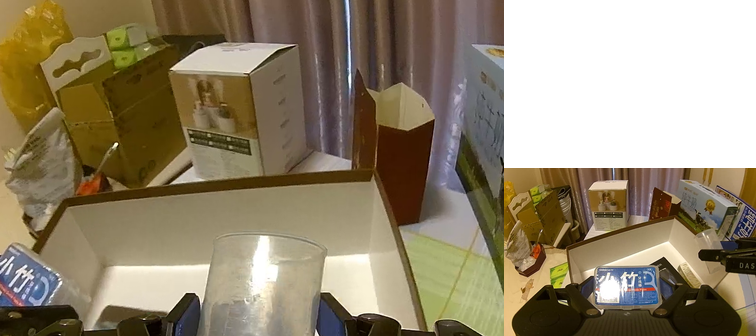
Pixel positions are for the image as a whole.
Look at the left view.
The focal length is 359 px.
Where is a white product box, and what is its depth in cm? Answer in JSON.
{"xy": [240, 109], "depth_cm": 42.8}
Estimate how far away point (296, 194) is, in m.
0.347
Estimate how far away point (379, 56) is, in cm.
114.2
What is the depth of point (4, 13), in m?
1.058
